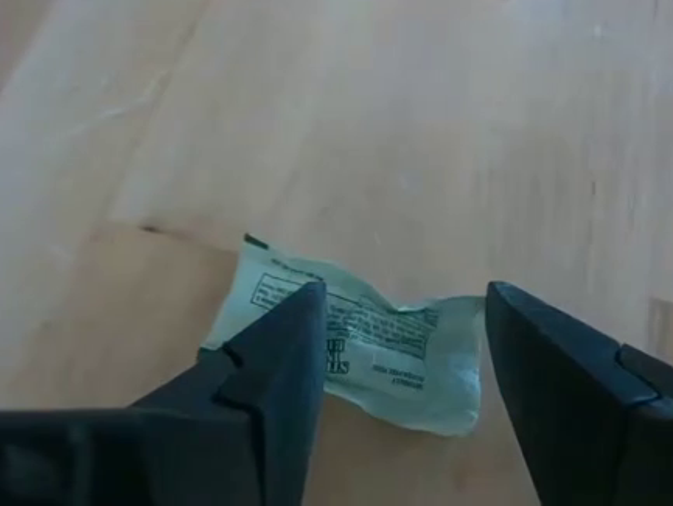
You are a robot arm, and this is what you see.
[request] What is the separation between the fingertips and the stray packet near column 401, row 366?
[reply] 13 mm
